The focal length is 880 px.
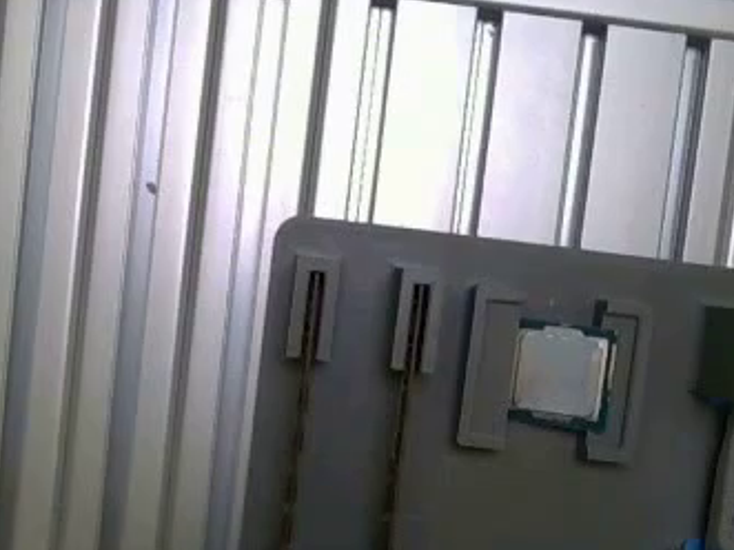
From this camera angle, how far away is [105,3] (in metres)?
0.319

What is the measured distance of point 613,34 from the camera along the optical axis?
0.332 metres

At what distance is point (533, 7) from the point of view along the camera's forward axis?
330 millimetres

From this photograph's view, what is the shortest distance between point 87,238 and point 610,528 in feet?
0.721

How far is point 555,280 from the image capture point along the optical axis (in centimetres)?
32.2

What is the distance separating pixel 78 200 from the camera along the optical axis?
31.6cm

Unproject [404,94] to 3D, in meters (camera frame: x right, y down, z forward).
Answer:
(0.013, -0.065, 0.326)

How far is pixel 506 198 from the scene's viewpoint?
0.327 meters

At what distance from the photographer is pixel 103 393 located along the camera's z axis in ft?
1.036

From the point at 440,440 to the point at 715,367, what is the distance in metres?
0.099

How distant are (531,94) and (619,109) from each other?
0.033m

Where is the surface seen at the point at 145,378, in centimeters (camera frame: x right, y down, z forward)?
(-8.2, 3.8, 31.7)

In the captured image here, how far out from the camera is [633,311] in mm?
313

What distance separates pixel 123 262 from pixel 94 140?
0.045m

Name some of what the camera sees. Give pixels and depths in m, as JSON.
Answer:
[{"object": "ram", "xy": [398, 462], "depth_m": 0.313}, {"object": "gray holder", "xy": [582, 528], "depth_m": 0.322}, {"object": "tabletop", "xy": [7, 351], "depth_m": 0.314}]
